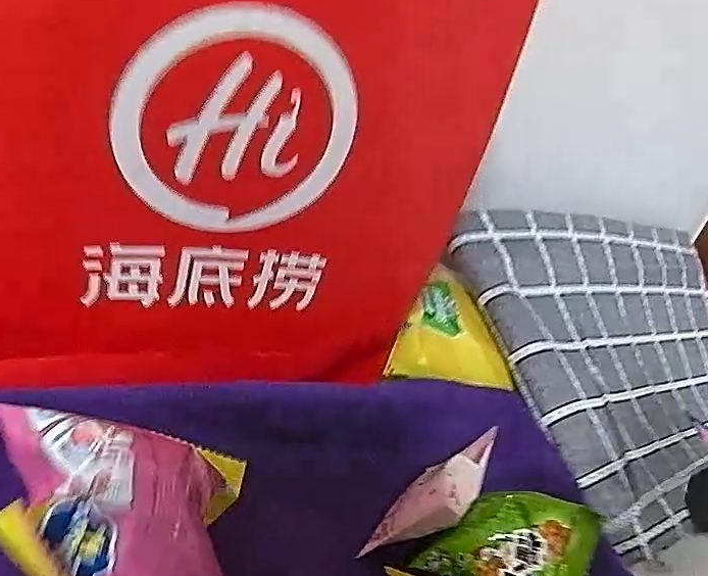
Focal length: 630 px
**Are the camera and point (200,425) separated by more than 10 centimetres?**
yep

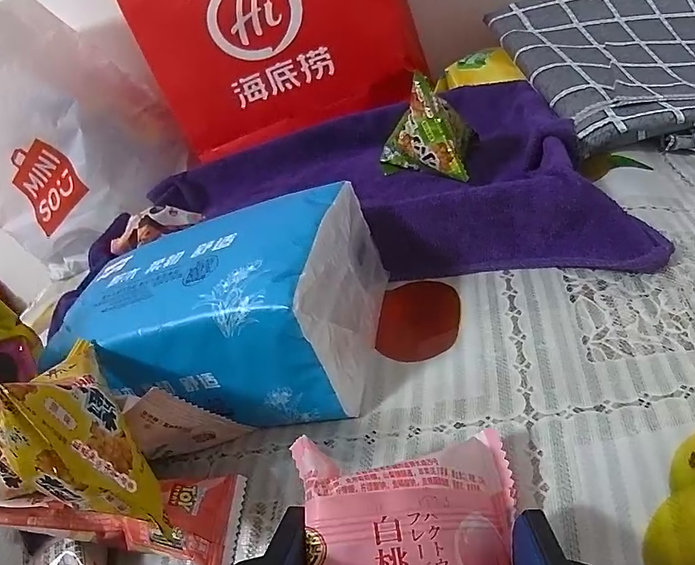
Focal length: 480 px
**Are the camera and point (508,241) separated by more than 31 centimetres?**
nope

